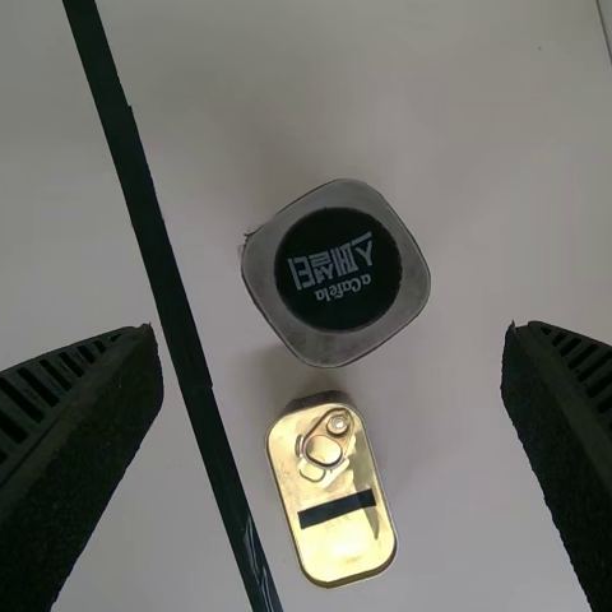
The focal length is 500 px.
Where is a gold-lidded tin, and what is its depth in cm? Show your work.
Pixel: (332, 494)
Edge pixels: (282, 503), (377, 475)
Span in the image = sqrt((377 - 282)^2 + (503 - 475)^2) = 99 px
True span: about 5.4 cm
Distance from the camera = focal length * true span / span in the image = 500 * 5.4 / 99 = 27.3 cm
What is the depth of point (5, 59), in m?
0.296
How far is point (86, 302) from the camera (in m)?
0.305
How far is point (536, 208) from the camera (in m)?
0.322
